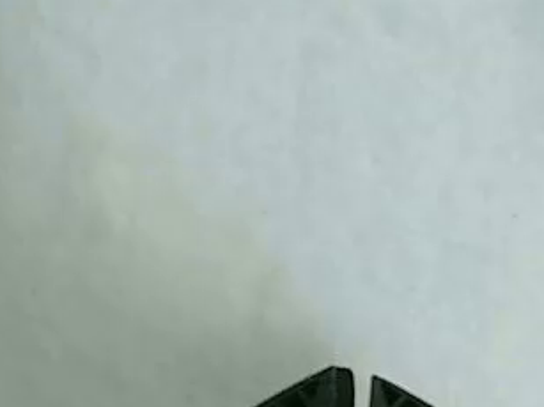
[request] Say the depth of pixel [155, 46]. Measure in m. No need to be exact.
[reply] 0.15 metres.
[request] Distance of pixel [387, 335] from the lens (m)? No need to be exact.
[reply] 0.14 metres.
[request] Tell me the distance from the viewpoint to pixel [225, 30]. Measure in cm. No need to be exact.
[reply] 15 centimetres.
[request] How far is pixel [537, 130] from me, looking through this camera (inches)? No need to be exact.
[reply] 6 inches.
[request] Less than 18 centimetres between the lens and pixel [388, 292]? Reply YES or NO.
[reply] YES.
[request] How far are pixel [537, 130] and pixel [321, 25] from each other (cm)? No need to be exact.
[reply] 4 centimetres.
